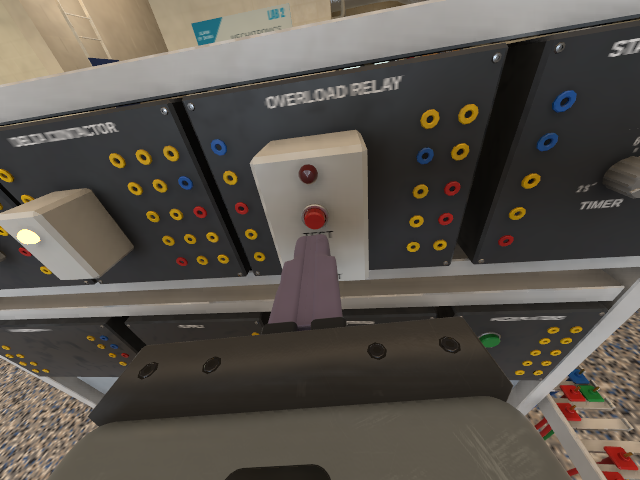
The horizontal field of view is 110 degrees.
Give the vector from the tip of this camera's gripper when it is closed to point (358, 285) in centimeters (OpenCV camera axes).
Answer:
(6.6, 6.5, 21.4)

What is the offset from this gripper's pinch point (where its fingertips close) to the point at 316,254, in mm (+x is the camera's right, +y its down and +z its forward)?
(2, -1, -30)

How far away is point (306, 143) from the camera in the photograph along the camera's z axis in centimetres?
17.7

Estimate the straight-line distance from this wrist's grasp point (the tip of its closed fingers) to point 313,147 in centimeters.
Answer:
7.7

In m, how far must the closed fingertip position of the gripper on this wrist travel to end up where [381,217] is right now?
0.12

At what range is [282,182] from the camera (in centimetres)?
16.9

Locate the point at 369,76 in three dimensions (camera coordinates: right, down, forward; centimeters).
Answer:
(3.9, -12.8, 17.6)

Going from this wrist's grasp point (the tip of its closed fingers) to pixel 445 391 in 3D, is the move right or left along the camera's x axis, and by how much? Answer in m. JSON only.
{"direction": "right", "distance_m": 0.029}

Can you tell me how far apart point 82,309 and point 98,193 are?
0.31m

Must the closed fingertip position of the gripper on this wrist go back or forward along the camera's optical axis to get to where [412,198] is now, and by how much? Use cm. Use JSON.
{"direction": "forward", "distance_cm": 8.0}

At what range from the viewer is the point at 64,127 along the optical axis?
21.4cm

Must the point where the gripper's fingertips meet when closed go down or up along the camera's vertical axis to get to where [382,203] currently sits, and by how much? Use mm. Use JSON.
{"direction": "up", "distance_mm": 48}

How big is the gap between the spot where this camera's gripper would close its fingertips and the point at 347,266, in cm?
6.9

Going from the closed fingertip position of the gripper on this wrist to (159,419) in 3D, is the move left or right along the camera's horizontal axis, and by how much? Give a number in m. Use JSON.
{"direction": "left", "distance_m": 0.033}

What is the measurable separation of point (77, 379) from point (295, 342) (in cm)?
101.8

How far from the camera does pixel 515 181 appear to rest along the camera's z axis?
0.22m

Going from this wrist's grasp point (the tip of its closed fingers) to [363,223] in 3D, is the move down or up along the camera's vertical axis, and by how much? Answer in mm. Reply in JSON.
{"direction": "up", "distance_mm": 23}

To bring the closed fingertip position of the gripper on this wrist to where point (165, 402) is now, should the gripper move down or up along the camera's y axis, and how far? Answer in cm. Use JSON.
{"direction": "down", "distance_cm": 2.9}

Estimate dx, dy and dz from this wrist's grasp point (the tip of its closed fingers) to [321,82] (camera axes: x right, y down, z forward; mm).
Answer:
(5, -135, 27)

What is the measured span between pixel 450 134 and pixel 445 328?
19.6 centimetres
